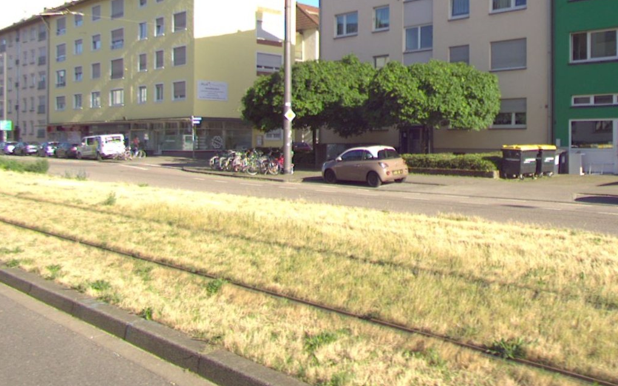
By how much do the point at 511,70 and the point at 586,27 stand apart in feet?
13.5

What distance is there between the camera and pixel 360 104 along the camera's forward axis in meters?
31.3

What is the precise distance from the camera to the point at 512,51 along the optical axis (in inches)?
1085

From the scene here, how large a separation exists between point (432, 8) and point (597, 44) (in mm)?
8812

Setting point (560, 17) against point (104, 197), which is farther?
point (560, 17)

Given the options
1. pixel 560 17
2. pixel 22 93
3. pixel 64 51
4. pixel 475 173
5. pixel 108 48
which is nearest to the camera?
pixel 475 173

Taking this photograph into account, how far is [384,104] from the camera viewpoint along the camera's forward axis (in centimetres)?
2635

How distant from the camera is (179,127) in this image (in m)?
51.9

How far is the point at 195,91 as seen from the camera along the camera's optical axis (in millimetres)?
49759

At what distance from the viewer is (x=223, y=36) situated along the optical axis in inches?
2008

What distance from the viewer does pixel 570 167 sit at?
25.1 m

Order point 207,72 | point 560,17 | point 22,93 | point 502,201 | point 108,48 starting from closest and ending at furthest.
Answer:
point 502,201
point 560,17
point 207,72
point 108,48
point 22,93

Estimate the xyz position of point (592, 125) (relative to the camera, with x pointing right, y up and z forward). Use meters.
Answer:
(14.16, 3.19, 28.48)

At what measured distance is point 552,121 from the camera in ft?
85.9

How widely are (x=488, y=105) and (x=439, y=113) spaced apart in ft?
7.57

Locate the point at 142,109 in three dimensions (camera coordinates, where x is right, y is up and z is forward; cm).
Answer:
(-1451, 731, 5628)

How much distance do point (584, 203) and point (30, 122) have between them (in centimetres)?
7475

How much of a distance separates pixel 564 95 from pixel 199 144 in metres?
31.8

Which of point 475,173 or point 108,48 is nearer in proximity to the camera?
point 475,173

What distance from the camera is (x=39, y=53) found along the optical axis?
7558cm

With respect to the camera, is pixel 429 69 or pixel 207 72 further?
pixel 207 72

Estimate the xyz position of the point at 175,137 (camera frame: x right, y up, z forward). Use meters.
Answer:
(-10.74, 4.56, 51.91)

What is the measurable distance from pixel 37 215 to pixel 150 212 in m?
1.69
